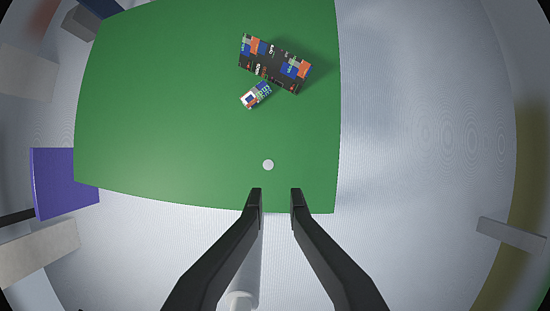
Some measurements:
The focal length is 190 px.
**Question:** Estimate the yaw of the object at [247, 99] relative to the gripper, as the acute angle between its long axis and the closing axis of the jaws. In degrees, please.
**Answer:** 40

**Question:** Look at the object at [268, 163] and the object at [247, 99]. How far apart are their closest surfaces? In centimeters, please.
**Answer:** 10.9

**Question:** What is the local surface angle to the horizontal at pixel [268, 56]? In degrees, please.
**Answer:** 63

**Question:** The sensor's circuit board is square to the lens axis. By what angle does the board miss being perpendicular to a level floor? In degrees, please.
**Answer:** 88

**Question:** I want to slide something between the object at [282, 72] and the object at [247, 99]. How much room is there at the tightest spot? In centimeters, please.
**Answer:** 1.5

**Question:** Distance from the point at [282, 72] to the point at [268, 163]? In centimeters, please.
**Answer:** 19.1

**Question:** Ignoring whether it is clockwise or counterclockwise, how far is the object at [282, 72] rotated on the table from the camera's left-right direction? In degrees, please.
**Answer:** 29

